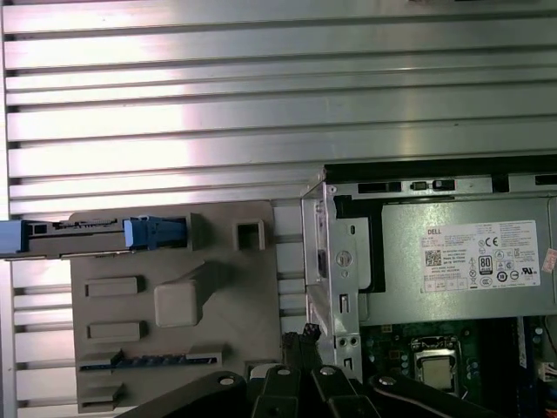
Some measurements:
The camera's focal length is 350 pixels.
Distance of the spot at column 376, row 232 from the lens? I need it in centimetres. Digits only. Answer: 20.7
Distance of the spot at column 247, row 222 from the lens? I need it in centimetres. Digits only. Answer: 32.9
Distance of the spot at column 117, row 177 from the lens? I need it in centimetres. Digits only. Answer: 37.3
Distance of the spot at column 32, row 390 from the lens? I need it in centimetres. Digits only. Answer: 36.2
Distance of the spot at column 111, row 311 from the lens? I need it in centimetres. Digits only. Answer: 35.8
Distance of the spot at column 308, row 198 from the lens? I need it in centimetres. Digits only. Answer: 36.2
